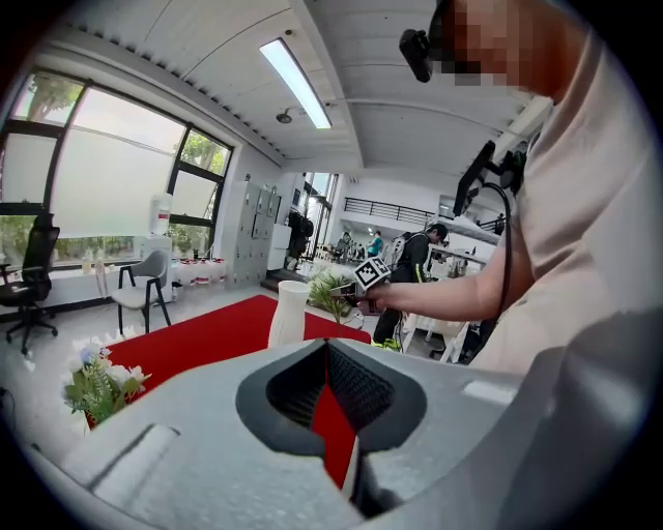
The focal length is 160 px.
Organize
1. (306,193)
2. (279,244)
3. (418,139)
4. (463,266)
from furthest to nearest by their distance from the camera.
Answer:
(306,193)
(279,244)
(463,266)
(418,139)

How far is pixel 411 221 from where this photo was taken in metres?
5.56

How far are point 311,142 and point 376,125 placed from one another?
1284 millimetres

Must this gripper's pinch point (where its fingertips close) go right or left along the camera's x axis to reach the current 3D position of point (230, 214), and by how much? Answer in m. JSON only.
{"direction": "left", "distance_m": 1.668}

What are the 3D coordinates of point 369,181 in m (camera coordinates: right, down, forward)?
(1.654, -3.234, 5.735)

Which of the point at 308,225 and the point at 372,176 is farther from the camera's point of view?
the point at 308,225

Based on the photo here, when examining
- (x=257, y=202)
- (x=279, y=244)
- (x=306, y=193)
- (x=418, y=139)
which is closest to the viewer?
(x=418, y=139)

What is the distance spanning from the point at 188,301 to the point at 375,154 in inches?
153.14

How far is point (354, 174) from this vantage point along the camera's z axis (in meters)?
2.99

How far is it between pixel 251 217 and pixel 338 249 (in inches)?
138.31

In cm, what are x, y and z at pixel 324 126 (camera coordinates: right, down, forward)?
(-3.7, -166.0, 155.8)

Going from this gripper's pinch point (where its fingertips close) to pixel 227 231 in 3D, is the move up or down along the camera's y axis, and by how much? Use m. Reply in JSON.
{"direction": "up", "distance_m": 0.592}

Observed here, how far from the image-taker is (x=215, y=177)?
89.74 inches

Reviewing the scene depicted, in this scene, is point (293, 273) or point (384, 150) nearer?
point (384, 150)

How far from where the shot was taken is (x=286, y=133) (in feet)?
7.39

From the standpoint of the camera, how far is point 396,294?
39.9 centimetres

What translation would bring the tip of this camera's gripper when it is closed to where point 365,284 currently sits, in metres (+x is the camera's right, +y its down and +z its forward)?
(0.093, 0.005, 0.303)

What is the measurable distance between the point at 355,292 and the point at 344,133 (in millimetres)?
2699

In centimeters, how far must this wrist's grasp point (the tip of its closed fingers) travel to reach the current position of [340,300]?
40.3

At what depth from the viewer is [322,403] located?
0.958 ft

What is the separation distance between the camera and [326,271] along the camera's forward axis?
514 mm

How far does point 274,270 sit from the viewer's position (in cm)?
355.9

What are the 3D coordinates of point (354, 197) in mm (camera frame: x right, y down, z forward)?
(1064, -2586, 5867)

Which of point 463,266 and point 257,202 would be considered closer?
point 463,266

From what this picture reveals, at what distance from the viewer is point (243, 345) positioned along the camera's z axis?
1.397 feet

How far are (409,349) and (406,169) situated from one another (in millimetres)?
3121

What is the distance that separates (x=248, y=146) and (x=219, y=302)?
9.271ft
